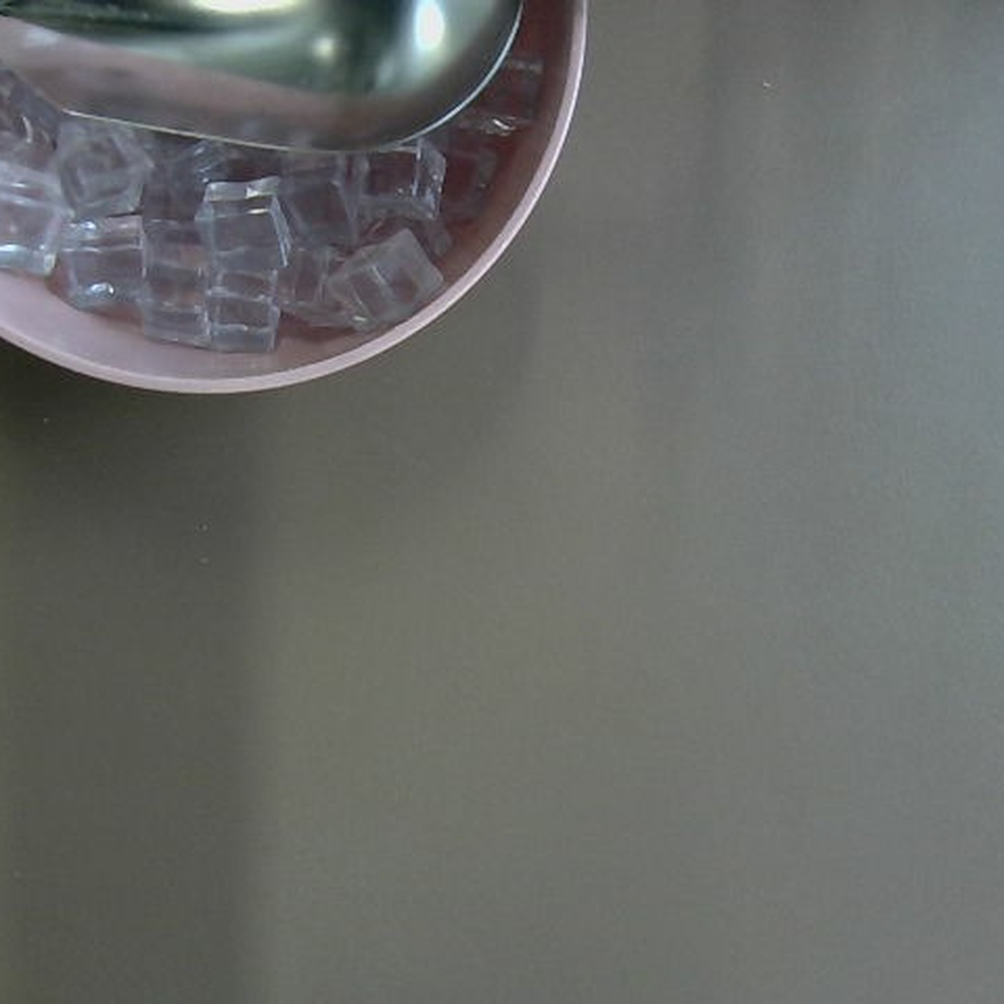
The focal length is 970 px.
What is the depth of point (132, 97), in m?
0.264
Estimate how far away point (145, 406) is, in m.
0.344
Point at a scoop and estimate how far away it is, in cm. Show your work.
Location: (285, 74)
Opposite edges: (19, 75), (490, 75)
Span in pixels = 490 − 19 = 471 px
Real span ≈ 13.1 cm
Distance = focal length × real span / span in pixels = 970 × 13.1 / 471 = 27.0 cm
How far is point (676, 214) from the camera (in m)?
0.353
